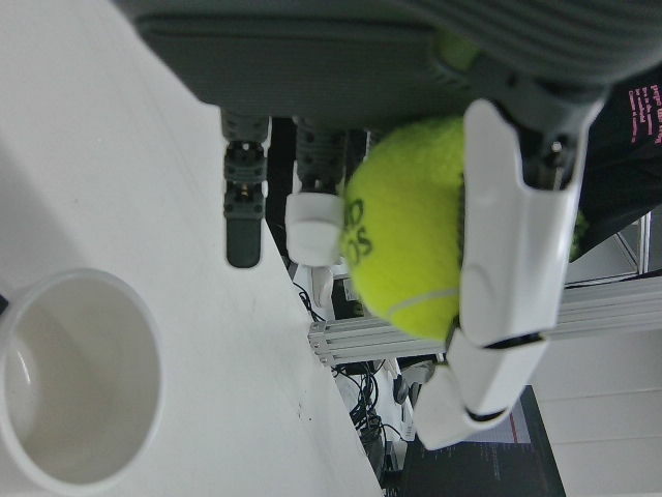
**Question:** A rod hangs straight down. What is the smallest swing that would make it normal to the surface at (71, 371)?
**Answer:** 79 degrees

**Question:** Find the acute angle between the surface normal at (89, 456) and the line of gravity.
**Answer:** 80 degrees

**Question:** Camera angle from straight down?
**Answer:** 73 degrees

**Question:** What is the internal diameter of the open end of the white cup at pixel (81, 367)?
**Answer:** 0.086 m

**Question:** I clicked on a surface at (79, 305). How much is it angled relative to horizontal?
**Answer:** 74 degrees

